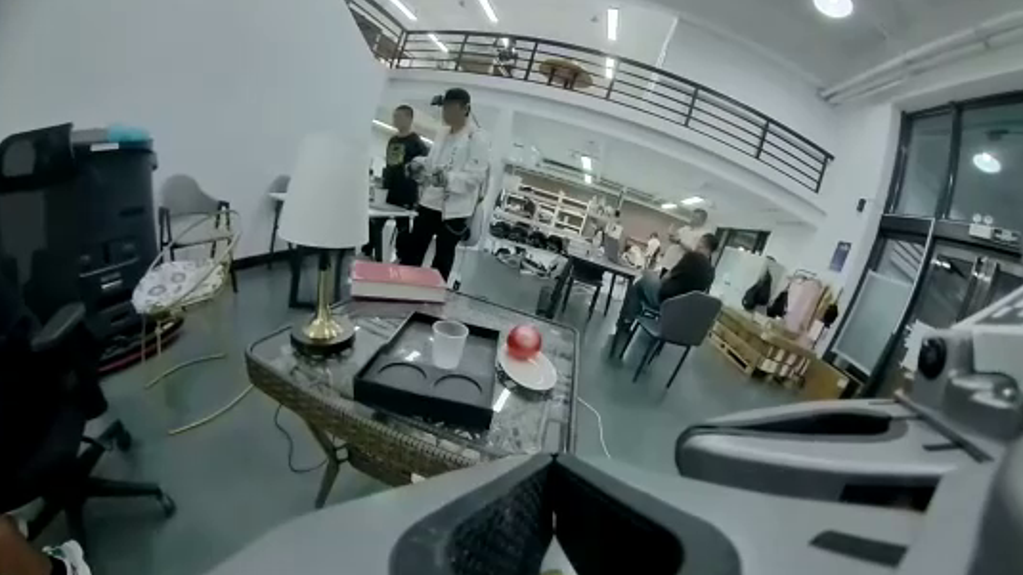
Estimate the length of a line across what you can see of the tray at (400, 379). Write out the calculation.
Actual size ≈ 22.2 cm
Opposite edges: (374, 356), (494, 380)
Size in the image = √((494 - 374)² + (380 - 356)²) = 122 px
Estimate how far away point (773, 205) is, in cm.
391.9
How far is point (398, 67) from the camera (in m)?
3.72
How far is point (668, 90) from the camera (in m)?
3.48
